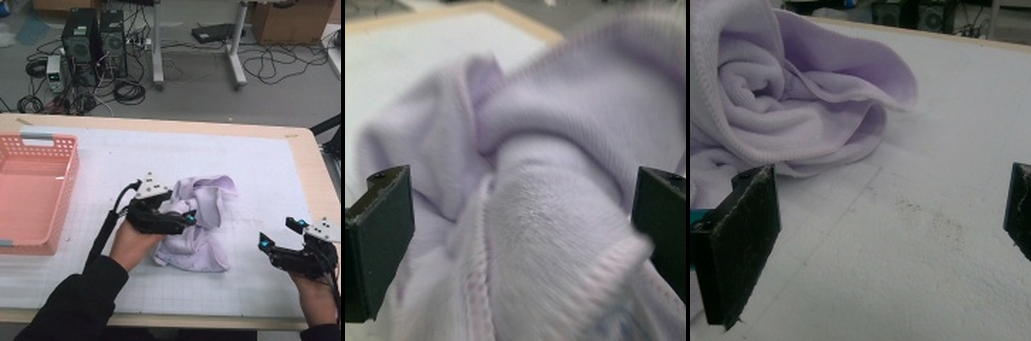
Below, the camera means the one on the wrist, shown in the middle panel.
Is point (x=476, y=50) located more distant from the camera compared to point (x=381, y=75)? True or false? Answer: True
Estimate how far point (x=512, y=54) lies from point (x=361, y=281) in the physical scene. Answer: 36.9 cm or so.
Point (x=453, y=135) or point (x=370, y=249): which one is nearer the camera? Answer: That's point (x=370, y=249).
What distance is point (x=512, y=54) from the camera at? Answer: Depth: 39.1 cm.
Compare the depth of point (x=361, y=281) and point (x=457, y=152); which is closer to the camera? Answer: Pretty sure it's point (x=361, y=281).
